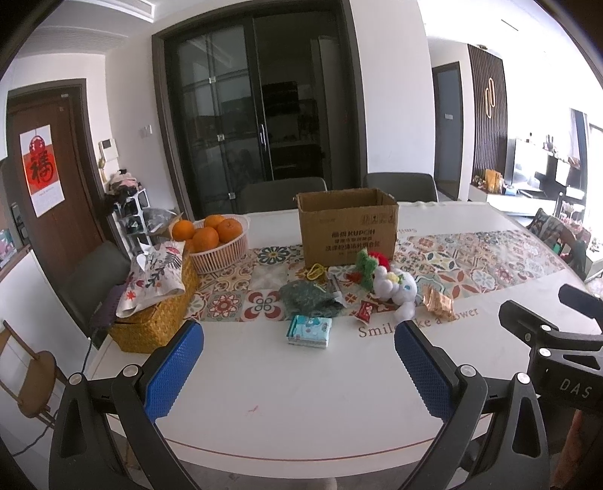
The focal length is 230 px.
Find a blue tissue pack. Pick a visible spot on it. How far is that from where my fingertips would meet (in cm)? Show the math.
Where the fingertips would meet: pixel (298, 316), depth ≈ 13.1 cm
Blue tissue pack: pixel (306, 330), depth ≈ 37.9 cm
Ahead = object depth − fingertip depth = 37.9 − 13.1 = 24.8 cm
Right of the fingertips ≈ 1.3 cm
Down from the fingertips ≈ 9.1 cm
Distance = √(ahead² + right² + down²) = √(24.8² + 1.3² + 9.1²) = 26.4 cm
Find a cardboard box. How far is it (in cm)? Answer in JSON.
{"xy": [340, 223], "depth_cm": 50.5}
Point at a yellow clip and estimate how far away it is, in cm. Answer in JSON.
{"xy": [317, 271], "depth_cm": 53.4}
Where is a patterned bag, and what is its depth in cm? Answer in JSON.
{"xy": [155, 283], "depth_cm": 35.1}
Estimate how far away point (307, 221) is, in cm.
49.9
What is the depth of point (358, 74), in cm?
121.0
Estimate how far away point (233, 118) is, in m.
1.491
